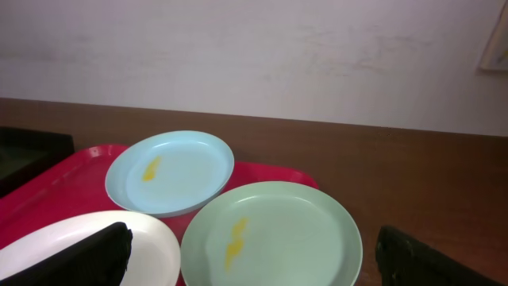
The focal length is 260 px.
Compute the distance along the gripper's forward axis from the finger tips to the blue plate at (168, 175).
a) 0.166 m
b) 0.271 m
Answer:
b
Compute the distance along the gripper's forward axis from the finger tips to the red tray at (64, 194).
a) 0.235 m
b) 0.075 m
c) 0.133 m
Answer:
a
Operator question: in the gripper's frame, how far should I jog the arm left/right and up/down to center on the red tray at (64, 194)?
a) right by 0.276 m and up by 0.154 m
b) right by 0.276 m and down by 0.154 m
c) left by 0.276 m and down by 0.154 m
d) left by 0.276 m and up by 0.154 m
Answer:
c
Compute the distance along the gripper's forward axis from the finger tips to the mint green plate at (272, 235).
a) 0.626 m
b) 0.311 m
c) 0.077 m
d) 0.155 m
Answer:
d
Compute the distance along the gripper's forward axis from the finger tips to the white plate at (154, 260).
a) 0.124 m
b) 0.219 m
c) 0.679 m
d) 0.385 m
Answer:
a
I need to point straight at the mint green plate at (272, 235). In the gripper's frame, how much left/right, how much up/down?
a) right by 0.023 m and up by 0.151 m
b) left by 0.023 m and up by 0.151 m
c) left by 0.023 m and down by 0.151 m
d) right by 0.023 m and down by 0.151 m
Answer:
d
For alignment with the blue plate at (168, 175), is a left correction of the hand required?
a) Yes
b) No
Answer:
a
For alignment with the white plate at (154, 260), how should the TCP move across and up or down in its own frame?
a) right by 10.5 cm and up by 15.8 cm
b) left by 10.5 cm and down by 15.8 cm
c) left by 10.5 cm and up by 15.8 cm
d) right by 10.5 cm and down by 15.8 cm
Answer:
b
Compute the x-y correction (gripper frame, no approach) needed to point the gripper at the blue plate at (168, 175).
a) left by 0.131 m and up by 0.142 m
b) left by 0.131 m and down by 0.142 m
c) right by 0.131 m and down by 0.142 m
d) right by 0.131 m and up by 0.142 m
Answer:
b
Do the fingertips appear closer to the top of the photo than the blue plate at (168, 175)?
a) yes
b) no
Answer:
b
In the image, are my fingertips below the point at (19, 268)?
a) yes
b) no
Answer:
b
